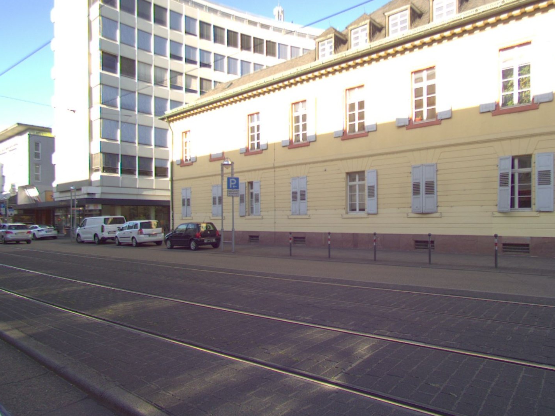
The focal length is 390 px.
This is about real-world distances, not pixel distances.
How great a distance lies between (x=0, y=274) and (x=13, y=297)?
4962 mm

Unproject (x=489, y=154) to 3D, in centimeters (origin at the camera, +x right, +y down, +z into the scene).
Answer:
(817, -199, 1444)

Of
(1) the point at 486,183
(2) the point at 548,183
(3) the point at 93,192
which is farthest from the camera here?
(3) the point at 93,192

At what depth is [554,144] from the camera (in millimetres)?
13015

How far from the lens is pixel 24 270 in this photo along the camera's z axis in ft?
41.8

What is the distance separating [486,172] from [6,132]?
215 feet

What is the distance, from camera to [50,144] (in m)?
54.3

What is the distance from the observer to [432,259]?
45.3ft

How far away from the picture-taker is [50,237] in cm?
3800

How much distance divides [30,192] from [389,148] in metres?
53.3

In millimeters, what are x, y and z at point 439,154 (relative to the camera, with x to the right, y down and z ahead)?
(6754, -2178, 15771)

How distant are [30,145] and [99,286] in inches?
2067

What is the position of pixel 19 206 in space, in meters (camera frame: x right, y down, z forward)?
(-34.75, -0.11, 55.22)

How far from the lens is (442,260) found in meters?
13.3

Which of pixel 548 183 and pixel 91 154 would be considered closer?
pixel 548 183

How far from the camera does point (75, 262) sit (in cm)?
1482

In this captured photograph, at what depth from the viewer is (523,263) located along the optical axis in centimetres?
1197

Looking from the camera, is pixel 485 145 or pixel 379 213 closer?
pixel 485 145

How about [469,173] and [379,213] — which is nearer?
[469,173]

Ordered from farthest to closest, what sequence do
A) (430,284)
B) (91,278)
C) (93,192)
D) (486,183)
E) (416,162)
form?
(93,192)
(416,162)
(486,183)
(91,278)
(430,284)

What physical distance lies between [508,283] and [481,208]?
6839 mm

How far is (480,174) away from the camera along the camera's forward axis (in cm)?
1466

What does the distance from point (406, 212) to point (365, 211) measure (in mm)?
3865
